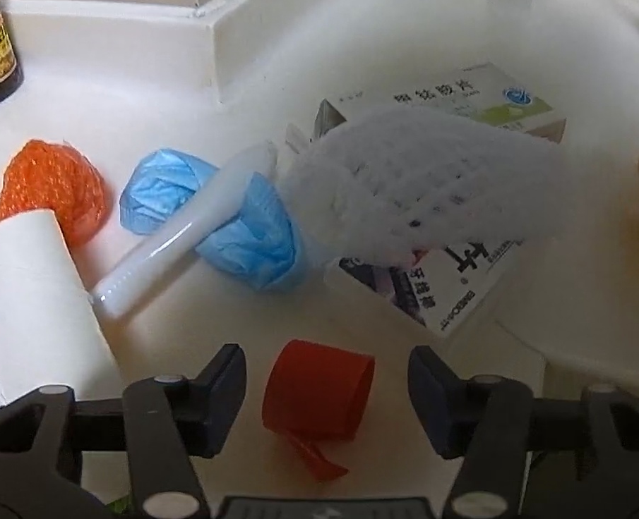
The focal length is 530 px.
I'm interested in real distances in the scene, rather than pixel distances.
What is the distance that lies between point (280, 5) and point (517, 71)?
184 mm

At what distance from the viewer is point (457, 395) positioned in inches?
4.15

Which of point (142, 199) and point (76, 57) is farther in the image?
point (76, 57)

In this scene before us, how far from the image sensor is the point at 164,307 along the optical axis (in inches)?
8.39

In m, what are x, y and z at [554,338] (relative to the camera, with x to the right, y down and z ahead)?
(0.098, 0.034, 0.203)

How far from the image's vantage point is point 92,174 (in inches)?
8.86

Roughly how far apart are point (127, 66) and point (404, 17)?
0.785ft

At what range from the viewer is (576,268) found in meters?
0.228

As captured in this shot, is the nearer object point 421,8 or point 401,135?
point 401,135

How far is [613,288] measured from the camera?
0.220 meters

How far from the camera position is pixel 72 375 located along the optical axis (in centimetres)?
14.8

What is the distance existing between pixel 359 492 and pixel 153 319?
107 mm

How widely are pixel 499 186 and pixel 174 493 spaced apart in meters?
0.161

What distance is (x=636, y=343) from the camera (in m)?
0.199

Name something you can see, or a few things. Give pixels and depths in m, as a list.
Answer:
- red cap (315,388): 0.157 m

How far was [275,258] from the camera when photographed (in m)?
0.203

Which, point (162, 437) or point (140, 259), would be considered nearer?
point (162, 437)

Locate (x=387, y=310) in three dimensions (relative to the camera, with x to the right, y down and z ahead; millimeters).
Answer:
(23, 18, 180)
